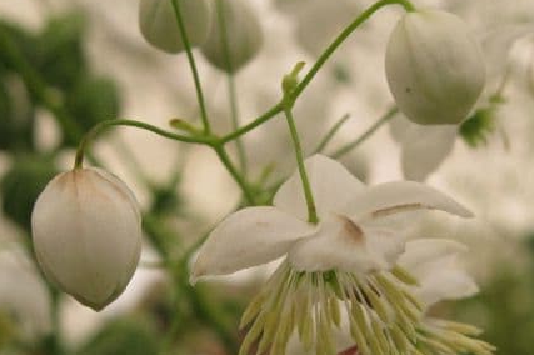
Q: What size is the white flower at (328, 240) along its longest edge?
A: 0.018 metres.
